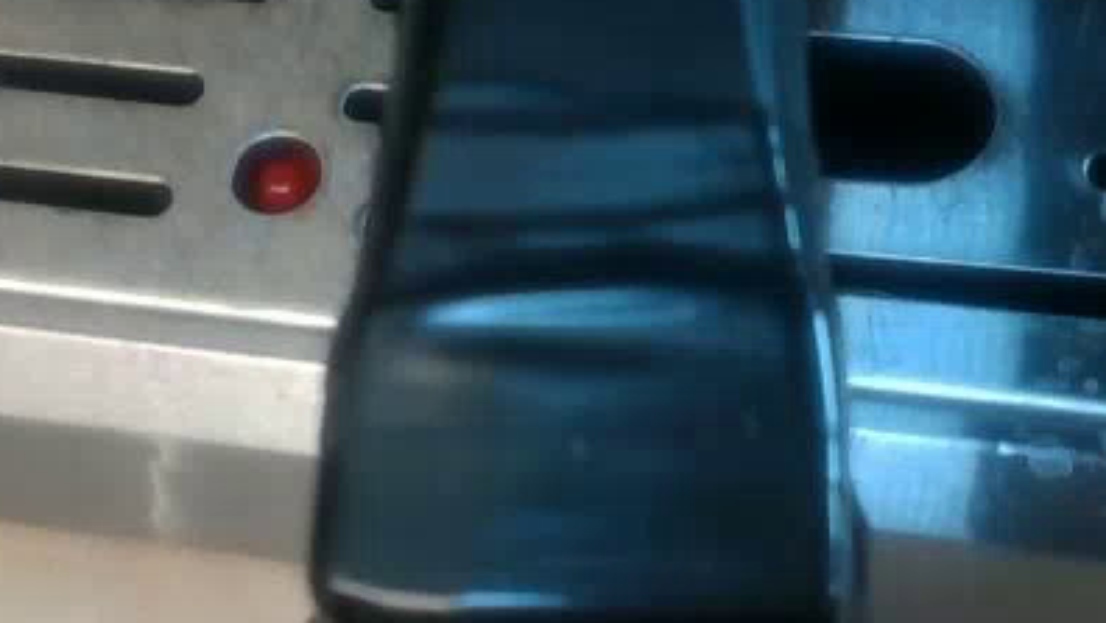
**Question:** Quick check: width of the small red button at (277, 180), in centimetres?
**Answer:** 1.1 cm

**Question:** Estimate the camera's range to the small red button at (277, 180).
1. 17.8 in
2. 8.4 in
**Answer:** 2. 8.4 in

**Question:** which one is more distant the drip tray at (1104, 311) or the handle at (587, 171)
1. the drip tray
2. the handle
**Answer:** 1. the drip tray

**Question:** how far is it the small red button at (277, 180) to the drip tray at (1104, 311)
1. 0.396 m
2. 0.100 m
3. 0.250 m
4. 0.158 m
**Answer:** 2. 0.100 m

